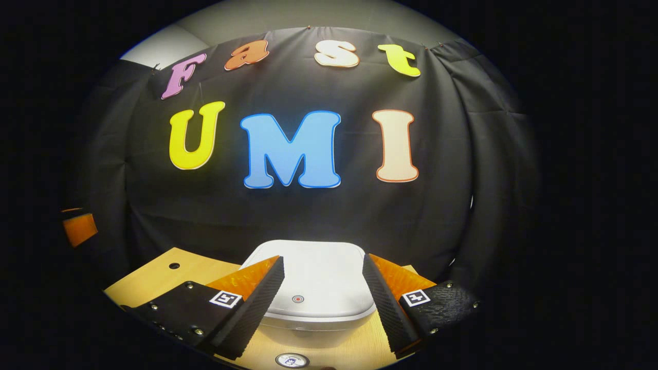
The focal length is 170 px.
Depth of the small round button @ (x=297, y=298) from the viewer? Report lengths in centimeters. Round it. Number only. 16
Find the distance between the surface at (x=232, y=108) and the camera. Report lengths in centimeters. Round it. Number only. 47
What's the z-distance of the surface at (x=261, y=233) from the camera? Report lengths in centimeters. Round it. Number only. 56
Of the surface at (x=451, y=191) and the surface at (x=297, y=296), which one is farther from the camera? surface at (x=451, y=191)
